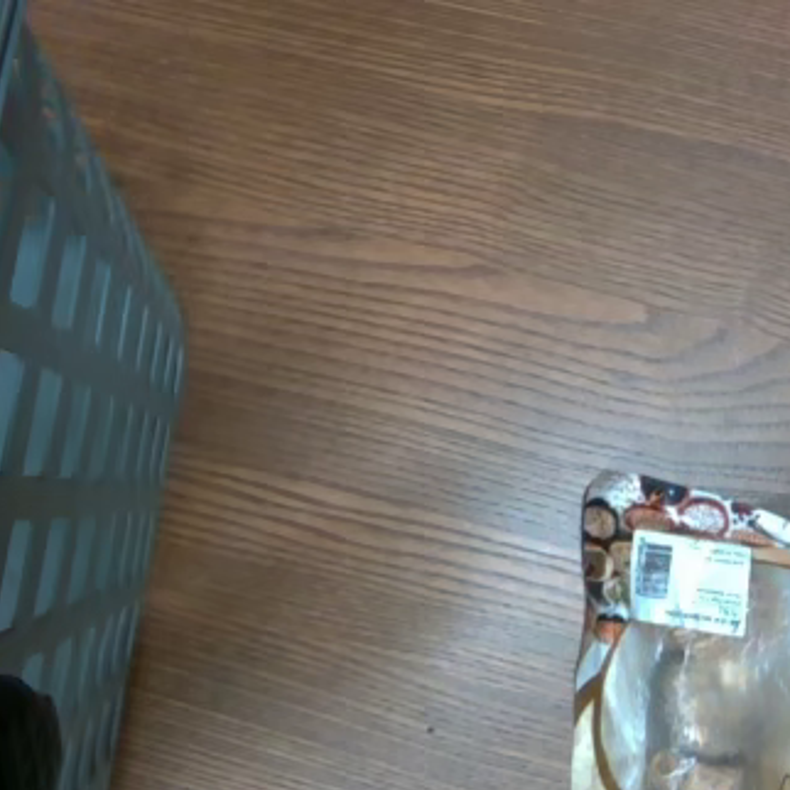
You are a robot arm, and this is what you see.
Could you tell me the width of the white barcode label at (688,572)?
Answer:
1.9 in
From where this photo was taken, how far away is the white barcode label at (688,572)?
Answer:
Close to 13.4 in.
